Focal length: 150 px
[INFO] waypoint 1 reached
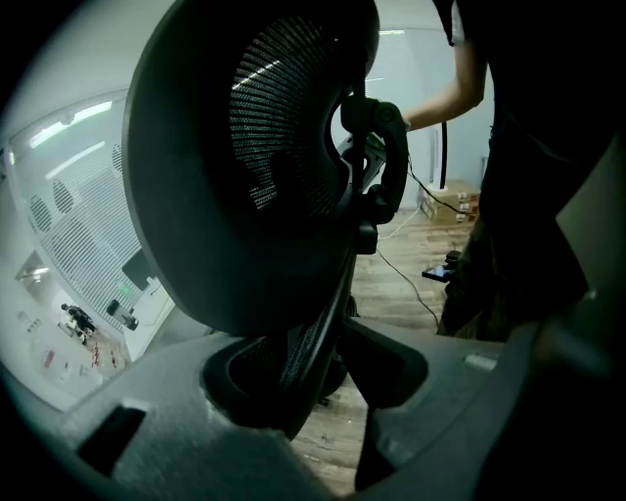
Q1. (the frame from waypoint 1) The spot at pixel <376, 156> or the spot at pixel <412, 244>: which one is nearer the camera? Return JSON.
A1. {"value": "spot at pixel <376, 156>"}

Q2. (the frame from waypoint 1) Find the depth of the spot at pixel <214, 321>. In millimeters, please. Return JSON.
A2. {"value_mm": 61}

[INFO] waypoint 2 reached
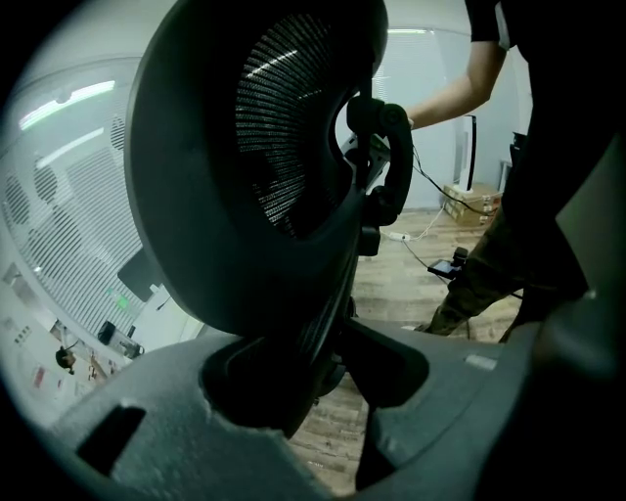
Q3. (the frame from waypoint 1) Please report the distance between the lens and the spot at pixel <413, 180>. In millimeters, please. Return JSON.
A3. {"value_mm": 1643}

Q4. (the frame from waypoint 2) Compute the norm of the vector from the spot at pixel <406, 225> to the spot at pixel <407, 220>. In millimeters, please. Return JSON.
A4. {"value_mm": 110}

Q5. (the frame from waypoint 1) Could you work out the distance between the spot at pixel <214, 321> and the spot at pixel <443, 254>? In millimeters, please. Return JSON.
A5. {"value_mm": 1712}

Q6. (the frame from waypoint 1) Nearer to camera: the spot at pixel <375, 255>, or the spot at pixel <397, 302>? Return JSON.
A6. {"value": "spot at pixel <397, 302>"}

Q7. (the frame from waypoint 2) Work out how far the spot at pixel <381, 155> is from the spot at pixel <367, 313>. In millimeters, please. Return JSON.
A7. {"value_mm": 1054}

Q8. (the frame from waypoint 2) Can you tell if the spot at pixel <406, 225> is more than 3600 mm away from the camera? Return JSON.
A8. {"value": false}

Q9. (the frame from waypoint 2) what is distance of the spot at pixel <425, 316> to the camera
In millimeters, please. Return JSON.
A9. {"value_mm": 846}

